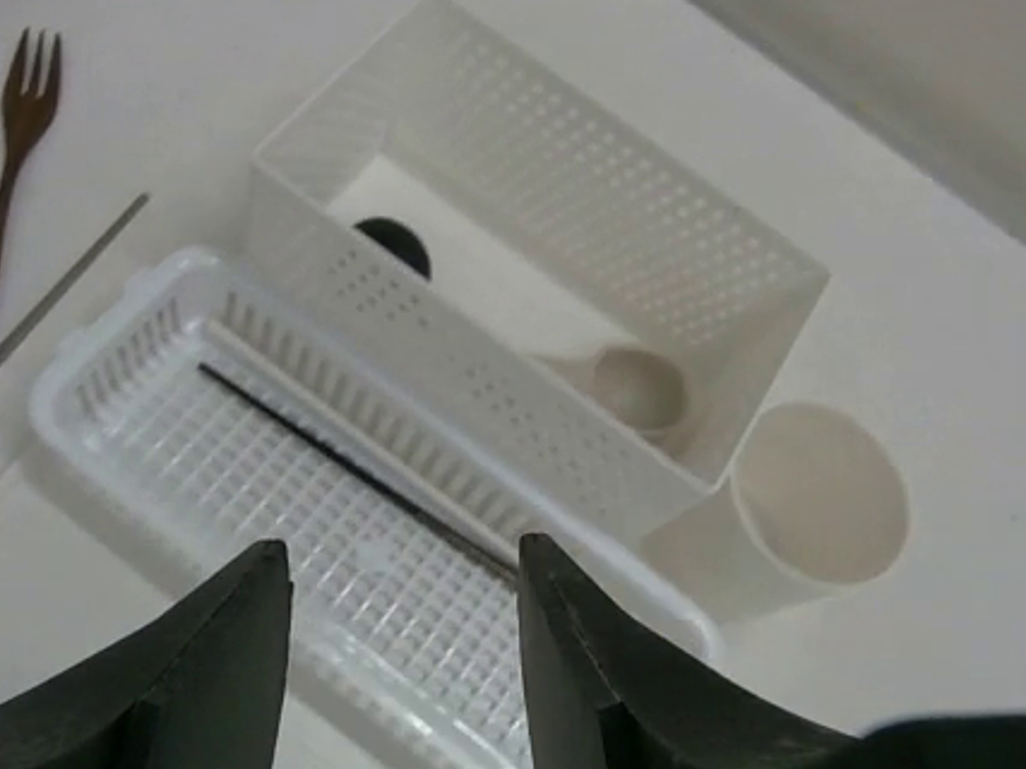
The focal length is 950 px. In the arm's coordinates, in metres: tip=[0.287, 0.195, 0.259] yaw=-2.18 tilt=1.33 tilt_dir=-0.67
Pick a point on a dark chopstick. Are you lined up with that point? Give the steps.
Dark chopstick: pixel (361, 474)
Where the gripper would land, going straight down: (269, 748)
Offset right in the image: about 0.029 m
Offset up in the image: about 0.108 m
Image right, in the arm's axes = (cos(yaw), sin(yaw)) = (cos(-2.18), sin(-2.18)) = (-0.572, -0.820)
Image up, in the arm's axes = (-sin(yaw), cos(yaw)) = (0.820, -0.572)
Move = offset right * image right + offset up * image up = 0.029 * (-0.572, -0.820) + 0.108 * (0.820, -0.572) = (0.072, -0.086) m
Target = tip + move = (0.287, 0.195) + (0.072, -0.086) = (0.359, 0.109) m
Distance to move = sqrt(0.072^2 + (-0.086)^2) = 0.112 m
Lined up (within 0.02 m)? 0.112 >= 0.02, so no
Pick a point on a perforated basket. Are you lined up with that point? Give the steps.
Perforated basket: pixel (445, 102)
Where the gripper would land, going straight down: (269, 748)
Offset right in the image: about 0.053 m
Offset up in the image: about 0.269 m
Image right, in the arm's axes = (cos(yaw), sin(yaw)) = (cos(-2.18), sin(-2.18)) = (-0.572, -0.820)
Image up, in the arm's axes = (-sin(yaw), cos(yaw)) = (0.820, -0.572)
Move = offset right * image right + offset up * image up = 0.053 * (-0.572, -0.820) + 0.269 * (0.820, -0.572) = (0.190, -0.197) m
Target = tip + move = (0.287, 0.195) + (0.190, -0.197) = (0.477, -0.002) m
Distance to move = sqrt(0.190^2 + (-0.197)^2) = 0.274 m
Lined up (within 0.02 m)? 0.274 >= 0.02, so no
